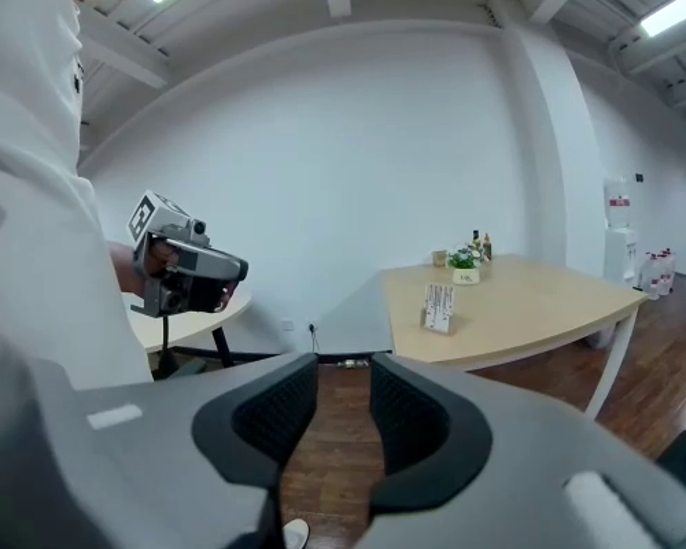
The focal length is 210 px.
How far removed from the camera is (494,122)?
106.0cm

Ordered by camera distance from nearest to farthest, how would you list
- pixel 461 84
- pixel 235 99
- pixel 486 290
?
pixel 486 290
pixel 461 84
pixel 235 99

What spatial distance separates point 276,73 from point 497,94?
67.44 inches

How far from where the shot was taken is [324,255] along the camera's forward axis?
1457mm

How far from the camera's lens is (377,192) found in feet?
4.295

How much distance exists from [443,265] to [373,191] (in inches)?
26.51

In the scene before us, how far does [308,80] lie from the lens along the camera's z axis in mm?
1138

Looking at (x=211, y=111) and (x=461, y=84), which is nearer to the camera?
(x=461, y=84)

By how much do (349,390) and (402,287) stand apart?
954 millimetres

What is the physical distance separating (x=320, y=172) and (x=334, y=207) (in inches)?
10.59

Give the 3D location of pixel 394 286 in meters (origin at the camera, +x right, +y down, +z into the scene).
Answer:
(0.263, 0.062, 1.046)

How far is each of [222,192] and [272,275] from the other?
30.41 inches

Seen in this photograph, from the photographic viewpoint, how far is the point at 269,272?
60.65 inches

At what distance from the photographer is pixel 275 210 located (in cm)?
141.6

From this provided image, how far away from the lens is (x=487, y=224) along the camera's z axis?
1.267m

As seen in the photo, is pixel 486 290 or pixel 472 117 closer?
pixel 486 290

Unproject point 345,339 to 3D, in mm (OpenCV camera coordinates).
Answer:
(16, 513, 1603)

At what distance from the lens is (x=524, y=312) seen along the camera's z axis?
55.0 cm

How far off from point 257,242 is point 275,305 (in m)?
0.514

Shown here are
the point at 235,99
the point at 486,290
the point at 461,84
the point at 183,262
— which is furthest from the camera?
the point at 235,99

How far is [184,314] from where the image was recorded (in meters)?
0.984

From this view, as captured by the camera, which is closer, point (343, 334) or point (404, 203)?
point (404, 203)

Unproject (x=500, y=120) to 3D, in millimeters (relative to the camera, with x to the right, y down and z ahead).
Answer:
(1158, -1097, 1046)
